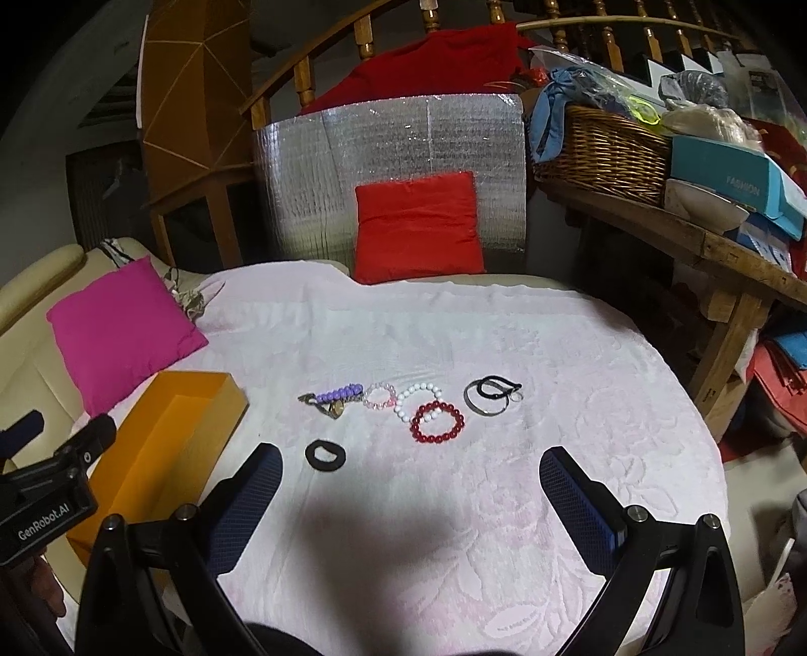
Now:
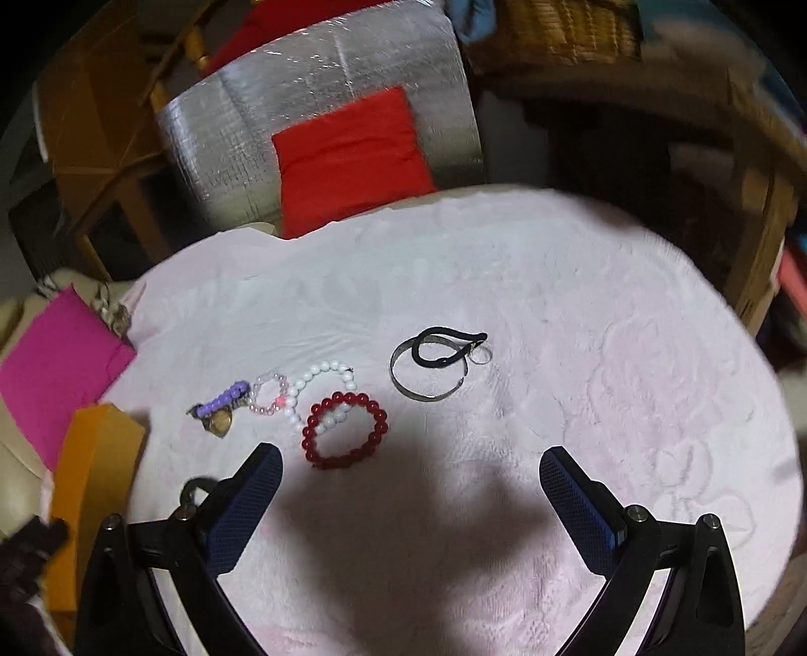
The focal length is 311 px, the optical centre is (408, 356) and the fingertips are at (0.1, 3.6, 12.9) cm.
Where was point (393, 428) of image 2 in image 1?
[466, 426]
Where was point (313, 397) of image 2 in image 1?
[415, 402]
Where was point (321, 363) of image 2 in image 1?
[420, 383]
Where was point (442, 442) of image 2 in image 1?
[493, 436]
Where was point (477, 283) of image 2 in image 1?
[517, 353]
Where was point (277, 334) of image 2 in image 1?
[375, 359]
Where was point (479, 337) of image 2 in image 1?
[517, 386]
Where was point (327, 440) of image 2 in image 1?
[426, 426]
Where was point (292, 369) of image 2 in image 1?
[397, 383]
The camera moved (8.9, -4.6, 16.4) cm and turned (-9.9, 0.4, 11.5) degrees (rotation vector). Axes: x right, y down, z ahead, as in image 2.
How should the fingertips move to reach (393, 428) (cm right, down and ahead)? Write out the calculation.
In image 1: (466, 426)
Lens distortion: small
Corrected for the turn = (466, 426) rotated by (9.9, -0.4, -11.5) degrees = (470, 359)
Shift in x = 470 - 393 = 77 px
Pixels from centre = 470 - 408 = 62 px
Depth = (focal length * move right - pixels from centre * move ahead) / shift = (311 * 8.9 - 62 * 16.4) / 77 = (2767.9 - 1016.8) / 77 = 1751.1 / 77 = 22.7 cm
Right of the camera = (x - centre x) * depth / focal length = (393 - 408) * 22.7 / 311 = -1.1 cm
Down from the camera = (y - centre y) * depth / focal length = (428 - 356) * 22.7 / 311 = 5.3 cm
From the fingertips = (right, down, depth) - fingertips = (-1.1, 5.3, 22.7) - (0.1, 3.6, 12.9) = (-1.2, 1.7, 9.8) cm
Would closing now pinch that exact spot? no
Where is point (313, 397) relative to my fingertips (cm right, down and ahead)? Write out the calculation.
In image 1: (415, 402)
Lens distortion: small
Corrected for the turn = (415, 402) rotated by (9.9, -0.4, -11.5) degrees = (416, 346)
Shift in x = 416 - 313 = 103 px
Pixels from centre = 416 - 408 = 8 px
Depth = (focal length * move right - pixels from centre * move ahead) / shift = (311 * 8.9 - 8 * 16.4) / 103 = (2767.9 - 131.2) / 103 = 2636.7 / 103 = 25.6 cm
Right of the camera ≈ -8.1 cm
Down from the camera ≈ 3.5 cm
From the fingertips = (right, down, depth) - fingertips = (-8.1, 3.5, 25.6) - (0.1, 3.6, 12.9) = (-8.2, -0.1, 12.7) cm
Would closing now pinch that exact spot? no
